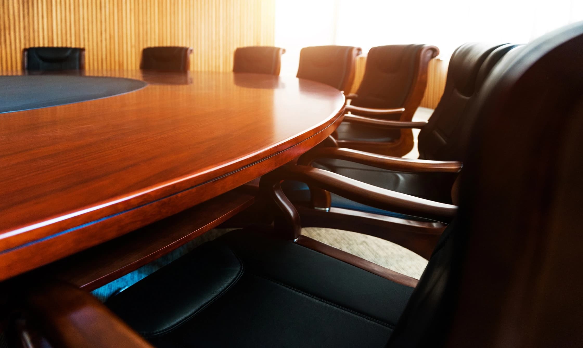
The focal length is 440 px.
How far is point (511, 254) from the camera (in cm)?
40.0
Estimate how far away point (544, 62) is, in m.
0.373
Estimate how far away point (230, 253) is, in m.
0.883
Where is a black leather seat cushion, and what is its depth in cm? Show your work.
Location: (260, 298)
Edge pixels: (109, 300), (407, 300)
Apparent size = 407 - 109 = 298 px
Physical size ≈ 51.1 cm
Depth = focal length * physical size / apparent size = 440 * 51.1 / 298 = 75.4 cm
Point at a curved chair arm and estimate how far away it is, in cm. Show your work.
Location: (349, 193)
Edge pixels: (260, 185), (456, 209)
Apparent size = sqrt((456 - 260)^2 + (209 - 185)^2) = 197 px
Physical size ≈ 36.8 cm
Depth = focal length * physical size / apparent size = 440 * 36.8 / 197 = 82.2 cm
